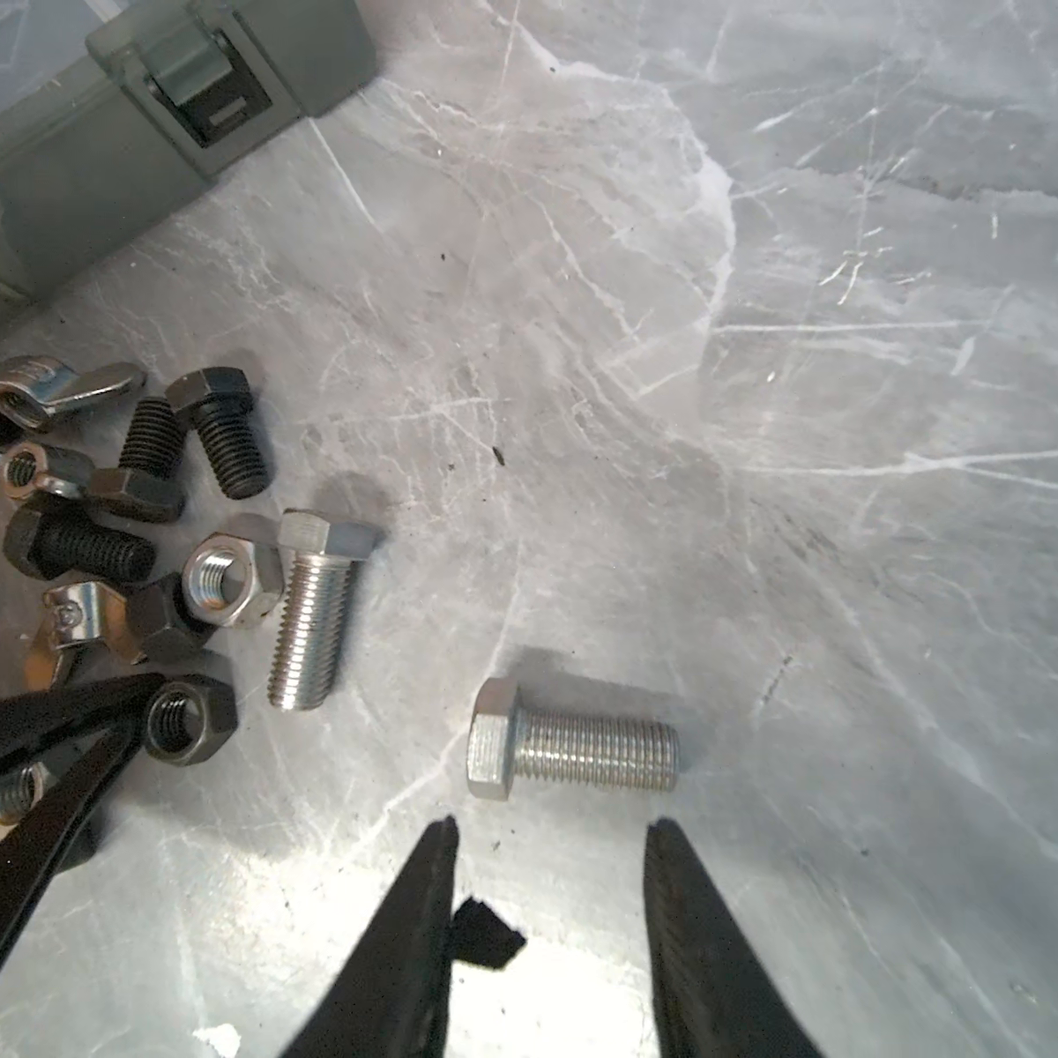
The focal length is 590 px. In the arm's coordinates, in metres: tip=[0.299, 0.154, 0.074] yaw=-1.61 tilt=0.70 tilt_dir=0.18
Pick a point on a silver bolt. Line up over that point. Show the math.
Silver bolt: at (608, 751)
Going straight down, the gripper lands at: (581, 786)
Gap right in the picture: about 0.007 m
Gap up in the picture: about 0.007 m
Picture right, in the arm's axes = (cos(yaw), sin(yaw)) = (cos(-1.61), sin(-1.61)) = (-0.039, -0.999)
Picture up, in the arm's axes = (-sin(yaw), cos(yaw)) = (0.999, -0.039)
Move = gap right * picture right + gap up * picture up = 0.007 * (-0.039, -0.999) + 0.007 * (0.999, -0.039) = (0.007, -0.007) m
New position = tip + move = (0.299, 0.154) + (0.007, -0.007) = (0.306, 0.147) m
Length of the move = sqrt(0.007^2 + (-0.007)^2) = 0.010 m
Lined up before moving (within 0.02 m)? 0.010 < 0.02, so yes
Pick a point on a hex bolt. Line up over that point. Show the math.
Hex bolt: at (209, 398)
Going straight down, the gripper lands at: (581, 786)
Gap right in the picture: about -0.106 m
Gap up in the picture: about 0.097 m
Picture right, in the arm's axes = (cos(yaw), sin(yaw)) = (cos(-1.61), sin(-1.61)) = (-0.039, -0.999)
Picture up, in the arm's axes = (-sin(yaw), cos(yaw)) = (0.999, -0.039)
Move = gap right * picture right + gap up * picture up = -0.106 * (-0.039, -0.999) + 0.097 * (0.999, -0.039) = (0.101, 0.102) m
New position = tip + move = (0.299, 0.154) + (0.101, 0.102) = (0.400, 0.256) m
Length of the move = sqrt(0.101^2 + 0.102^2) = 0.144 m
Lined up before moving (within 0.02 m)? 0.144 >= 0.02, so no
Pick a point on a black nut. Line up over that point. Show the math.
Black nut: at (191, 714)
Going straight down, the gripper lands at: (581, 786)
Gap right in the picture: about -0.111 m
Gap up in the picture: about 0.014 m
Picture right, in the arm's axes = (cos(yaw), sin(yaw)) = (cos(-1.61), sin(-1.61)) = (-0.039, -0.999)
Picture up, in the arm's axes = (-sin(yaw), cos(yaw)) = (0.999, -0.039)
Move = gap right * picture right + gap up * picture up = -0.111 * (-0.039, -0.999) + 0.014 * (0.999, -0.039) = (0.018, 0.110) m
New position = tip + move = (0.299, 0.154) + (0.018, 0.110) = (0.317, 0.264) m
Length of the move = sqrt(0.018^2 + 0.110^2) = 0.111 m
Lined up before moving (within 0.02 m)? 0.111 >= 0.02, so no
